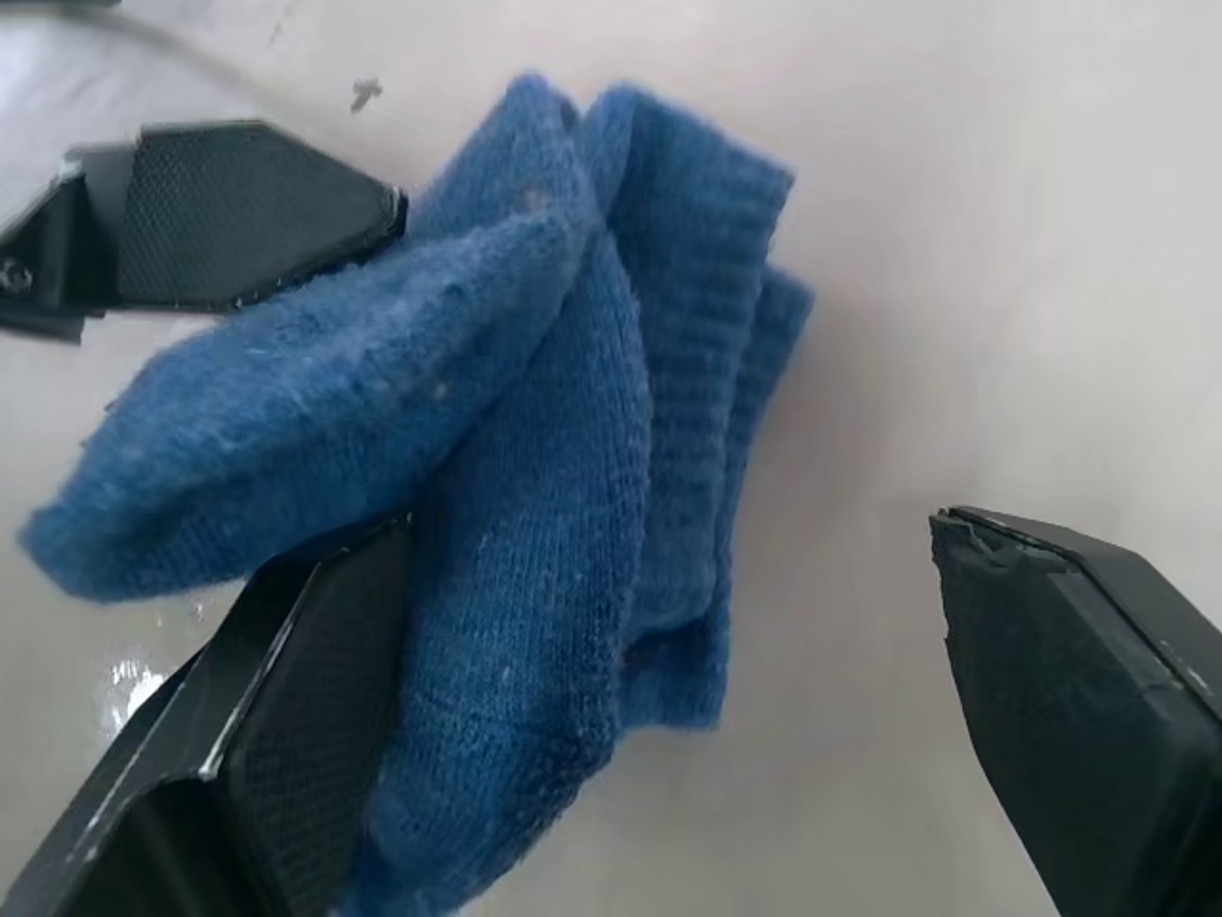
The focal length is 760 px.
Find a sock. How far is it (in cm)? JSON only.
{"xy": [518, 497], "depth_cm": 9.0}
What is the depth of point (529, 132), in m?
0.093
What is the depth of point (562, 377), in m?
0.090
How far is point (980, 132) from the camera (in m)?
0.127
